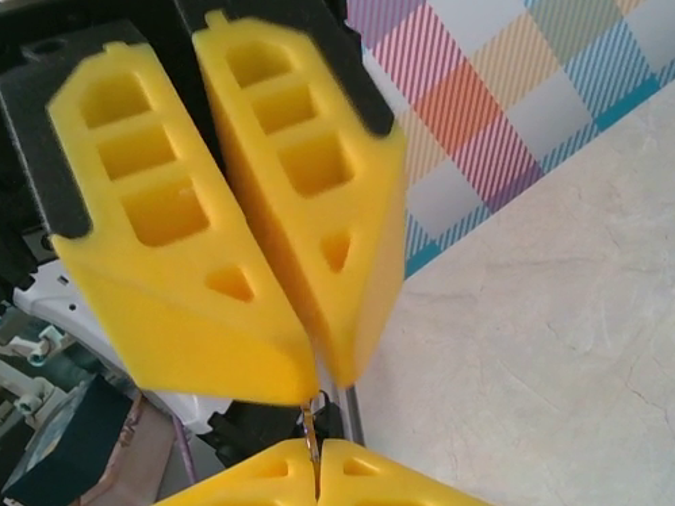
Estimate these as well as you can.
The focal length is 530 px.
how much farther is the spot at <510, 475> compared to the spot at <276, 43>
~30.8 centimetres
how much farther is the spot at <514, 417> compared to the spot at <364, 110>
~35.1 centimetres
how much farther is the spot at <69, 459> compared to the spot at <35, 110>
~57.6 centimetres
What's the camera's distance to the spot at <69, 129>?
~7.9 centimetres
